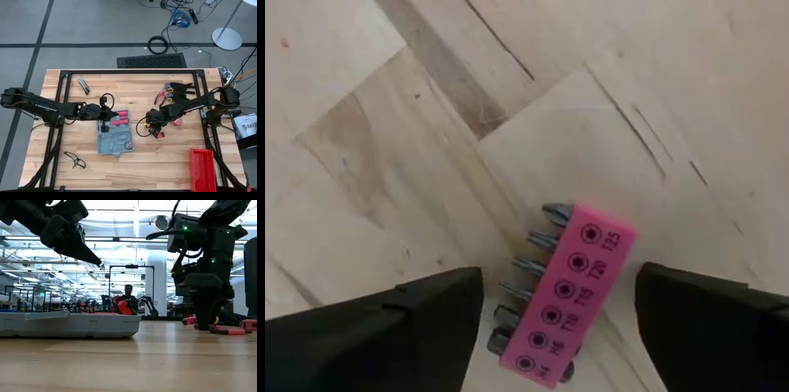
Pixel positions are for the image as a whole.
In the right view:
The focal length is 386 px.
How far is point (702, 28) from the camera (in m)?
0.08
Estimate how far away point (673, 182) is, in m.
0.09
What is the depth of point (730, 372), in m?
0.06
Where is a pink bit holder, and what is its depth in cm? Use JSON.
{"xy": [568, 297], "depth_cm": 8.8}
